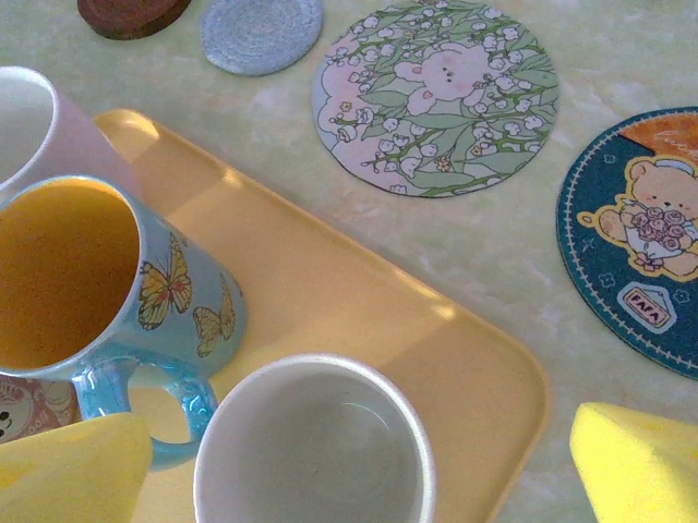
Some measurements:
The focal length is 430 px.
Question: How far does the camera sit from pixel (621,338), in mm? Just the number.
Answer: 240

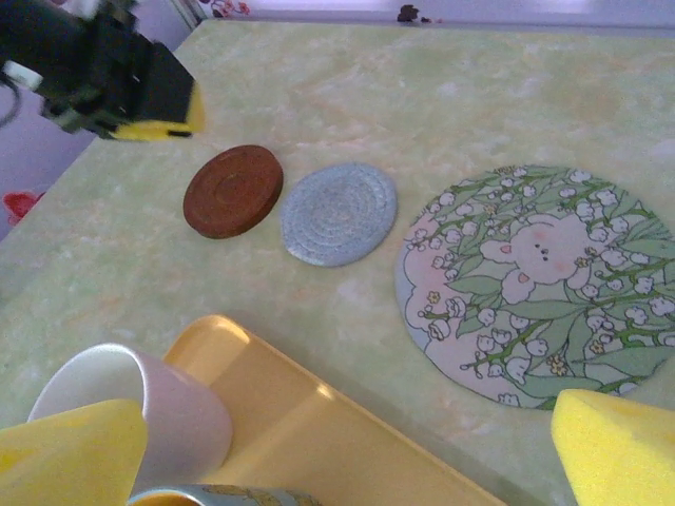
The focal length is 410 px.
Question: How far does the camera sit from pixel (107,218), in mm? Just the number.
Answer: 473

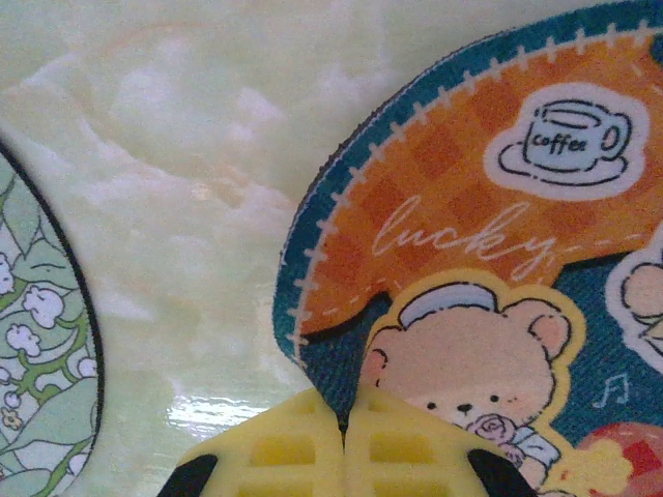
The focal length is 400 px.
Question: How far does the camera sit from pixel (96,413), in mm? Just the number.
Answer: 122

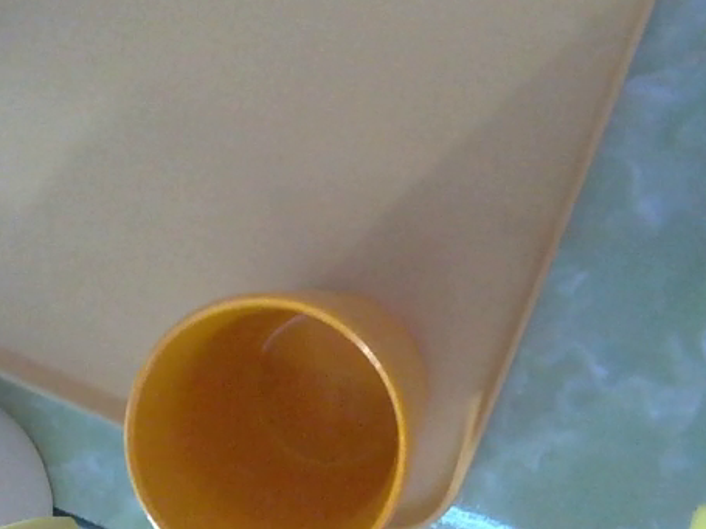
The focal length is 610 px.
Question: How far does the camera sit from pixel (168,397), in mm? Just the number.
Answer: 185

